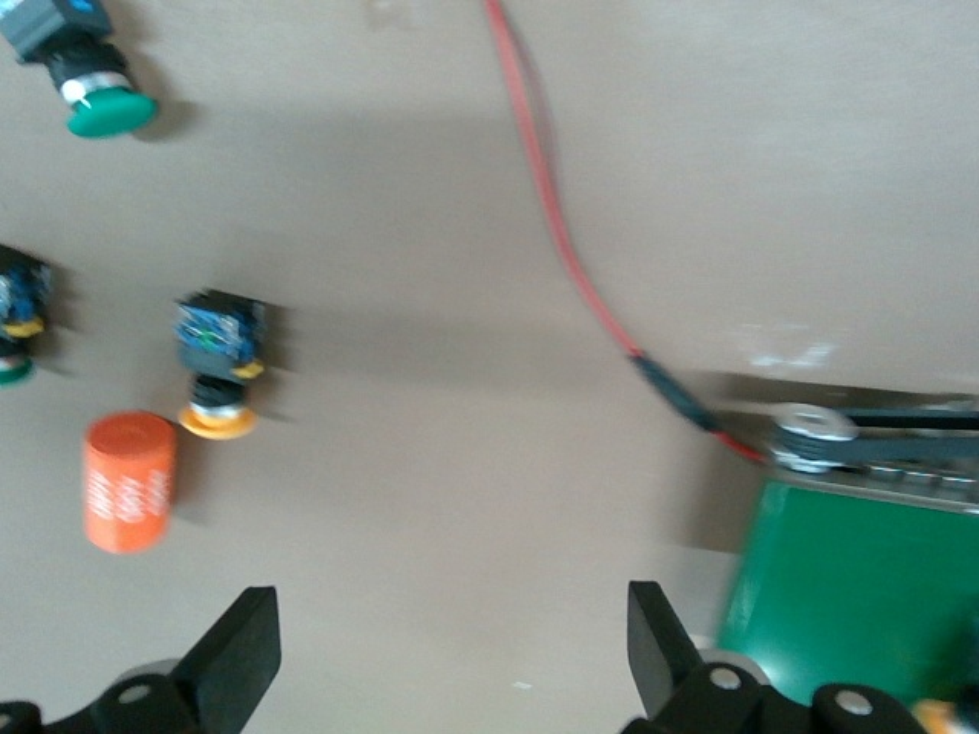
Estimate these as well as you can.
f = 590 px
In this shot, the vertical image direction of the orange cylinder with respect to the green button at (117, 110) is down.
Compared with the jaws, the green button is further to the left in the image.
In image terms, to be aligned with the gripper, the orange cylinder must travel to the right.
